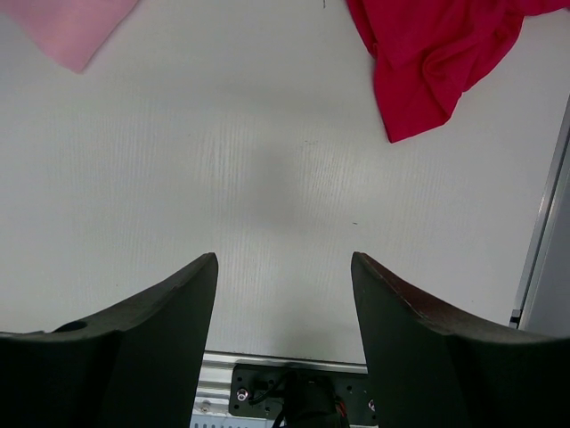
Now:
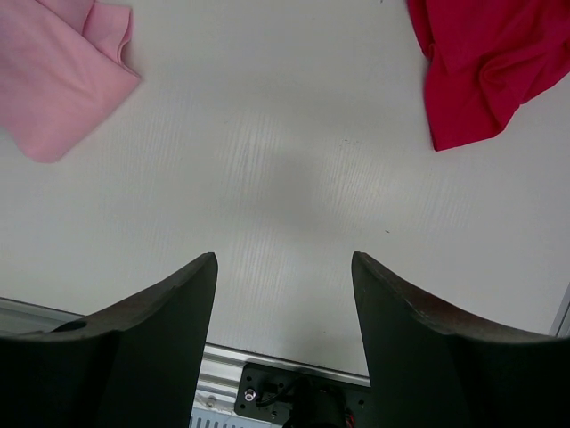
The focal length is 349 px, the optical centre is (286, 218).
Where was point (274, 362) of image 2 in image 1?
[263, 360]
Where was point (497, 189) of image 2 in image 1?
[452, 172]
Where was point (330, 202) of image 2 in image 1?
[298, 202]
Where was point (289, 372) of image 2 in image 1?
[278, 368]
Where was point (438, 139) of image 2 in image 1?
[392, 131]
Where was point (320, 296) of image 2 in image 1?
[299, 292]
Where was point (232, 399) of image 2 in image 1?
[226, 401]
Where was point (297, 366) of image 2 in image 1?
[284, 362]
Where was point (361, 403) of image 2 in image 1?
[349, 389]
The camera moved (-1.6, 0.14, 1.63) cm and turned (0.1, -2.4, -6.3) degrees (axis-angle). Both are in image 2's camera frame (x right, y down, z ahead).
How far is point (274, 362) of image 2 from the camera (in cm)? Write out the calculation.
Match in image 1: (263, 360)
Lens distortion: small
Without the rotation = (263, 360) rotated by (-0.1, 2.4, 6.3) degrees = (262, 358)
Disparity in x = 262 - 274 = -12 px
Pixels from centre = 262 - 286 = -24 px
Depth = (focal length * move right - pixels from centre * move ahead) / disparity = (349 * (-1.6) - (-24) * 1.63) / (-12) = (-558.4 - (-39.12)) / (-12) = -519.28 / (-12) = 43.3 cm
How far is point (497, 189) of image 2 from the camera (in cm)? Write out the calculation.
Match in image 1: (452, 172)
Lens distortion: small
Without the rotation = (452, 172) rotated by (-0.1, 2.4, 6.3) degrees = (474, 191)
Disparity in x = 474 - 497 = -23 px
Pixels from centre = 474 - 286 = 188 px
Depth = (focal length * move right - pixels from centre * move ahead) / disparity = (349 * (-1.6) - 188 * 1.63) / (-23) = (-558.4 - 306.44) / (-23) = -864.84 / (-23) = 37.6 cm
